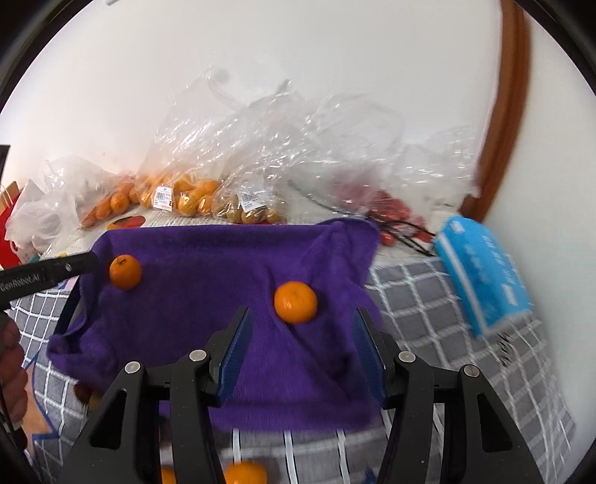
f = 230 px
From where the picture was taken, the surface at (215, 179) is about 33.6 centimetres away.
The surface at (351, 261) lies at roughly 24.8 centimetres from the camera.
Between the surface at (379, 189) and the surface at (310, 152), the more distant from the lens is the surface at (379, 189).
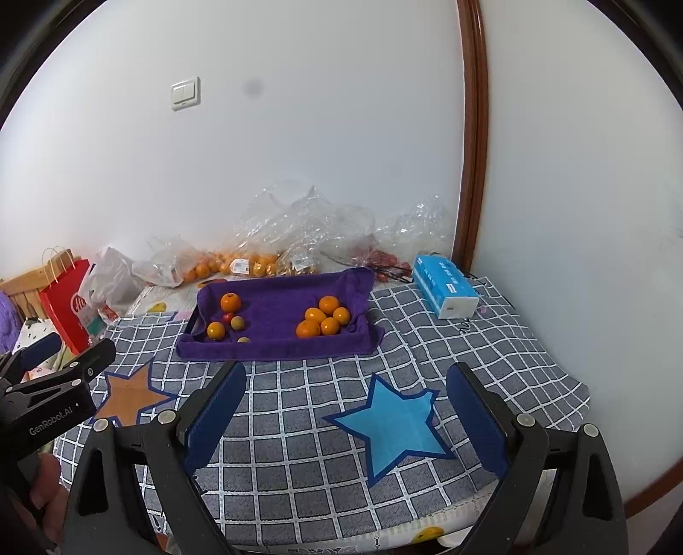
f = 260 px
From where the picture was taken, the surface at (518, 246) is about 53.6 centimetres away.
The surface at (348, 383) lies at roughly 37.0 centimetres from the camera.
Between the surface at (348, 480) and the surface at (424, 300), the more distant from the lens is the surface at (424, 300).
